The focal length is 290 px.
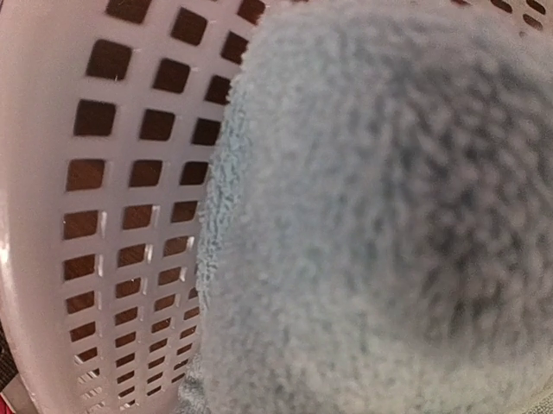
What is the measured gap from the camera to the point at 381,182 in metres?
0.047

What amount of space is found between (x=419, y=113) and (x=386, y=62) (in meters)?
0.011

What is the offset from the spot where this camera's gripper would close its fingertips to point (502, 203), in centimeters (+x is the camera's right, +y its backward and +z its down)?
(3.4, 5.4, -5.5)

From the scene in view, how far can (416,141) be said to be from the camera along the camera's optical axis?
0.044 meters

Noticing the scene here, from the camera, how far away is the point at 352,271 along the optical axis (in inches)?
1.93

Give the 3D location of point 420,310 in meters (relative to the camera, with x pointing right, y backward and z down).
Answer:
(0.024, -0.044, 0.018)

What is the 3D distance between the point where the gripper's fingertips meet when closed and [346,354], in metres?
0.051

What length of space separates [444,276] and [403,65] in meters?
0.037

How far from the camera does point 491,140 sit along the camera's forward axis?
0.127 ft

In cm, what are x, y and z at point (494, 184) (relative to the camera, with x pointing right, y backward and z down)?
(3.5, -3.9, -0.3)

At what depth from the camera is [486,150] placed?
0.128ft

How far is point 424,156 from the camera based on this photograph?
44 millimetres

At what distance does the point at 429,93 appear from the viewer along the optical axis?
0.043 m

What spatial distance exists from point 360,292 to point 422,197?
0.76 inches

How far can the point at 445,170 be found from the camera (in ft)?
0.138

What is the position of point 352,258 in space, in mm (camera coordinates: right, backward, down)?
(12, -49, 9)

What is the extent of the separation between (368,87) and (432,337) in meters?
0.046

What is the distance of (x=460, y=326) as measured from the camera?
0.041 metres

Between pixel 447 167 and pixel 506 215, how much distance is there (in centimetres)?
1.3
